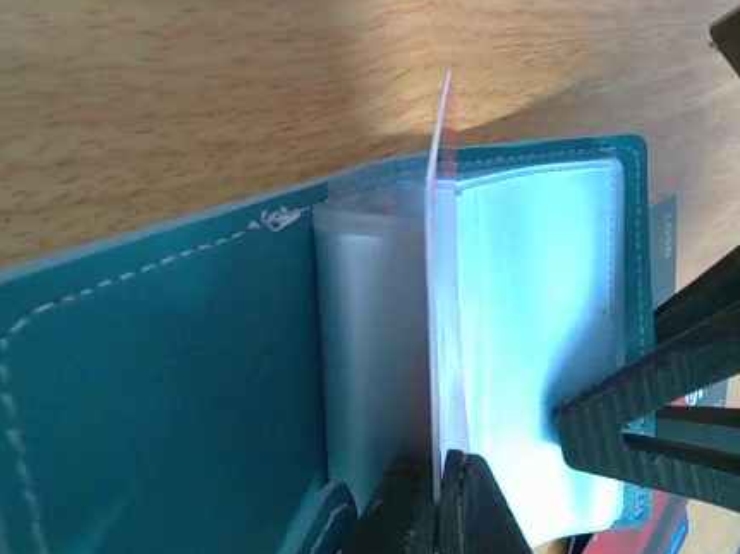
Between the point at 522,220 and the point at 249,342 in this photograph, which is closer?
the point at 249,342

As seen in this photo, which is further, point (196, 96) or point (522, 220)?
point (522, 220)

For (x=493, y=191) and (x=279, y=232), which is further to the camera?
(x=493, y=191)

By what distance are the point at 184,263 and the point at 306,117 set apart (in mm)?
32

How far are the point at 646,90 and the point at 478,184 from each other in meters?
0.091

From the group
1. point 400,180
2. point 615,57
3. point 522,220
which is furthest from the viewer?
point 615,57

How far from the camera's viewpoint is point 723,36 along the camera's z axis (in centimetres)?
15.8

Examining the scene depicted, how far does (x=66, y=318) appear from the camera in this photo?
0.093 meters

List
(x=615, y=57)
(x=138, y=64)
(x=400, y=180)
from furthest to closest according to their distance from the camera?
(x=615, y=57), (x=400, y=180), (x=138, y=64)

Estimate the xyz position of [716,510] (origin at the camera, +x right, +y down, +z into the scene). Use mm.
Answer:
(161, 108, 299)

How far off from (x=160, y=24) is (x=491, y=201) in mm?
69

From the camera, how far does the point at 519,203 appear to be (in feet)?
0.451

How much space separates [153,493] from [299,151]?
57mm

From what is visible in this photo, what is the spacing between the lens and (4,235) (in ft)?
0.284

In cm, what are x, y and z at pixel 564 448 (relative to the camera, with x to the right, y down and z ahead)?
(4.5, 4.0, 15.4)

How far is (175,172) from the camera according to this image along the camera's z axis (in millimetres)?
100

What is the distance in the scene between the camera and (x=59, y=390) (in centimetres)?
9.3

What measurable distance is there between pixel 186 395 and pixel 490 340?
0.209ft

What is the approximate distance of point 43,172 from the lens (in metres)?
0.088

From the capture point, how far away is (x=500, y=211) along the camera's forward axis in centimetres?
13.6

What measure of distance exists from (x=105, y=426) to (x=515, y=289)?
8.3 cm

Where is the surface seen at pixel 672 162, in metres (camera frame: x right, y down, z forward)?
(0.098, -0.037, 0.209)

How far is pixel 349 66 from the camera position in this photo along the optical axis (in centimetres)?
11.7
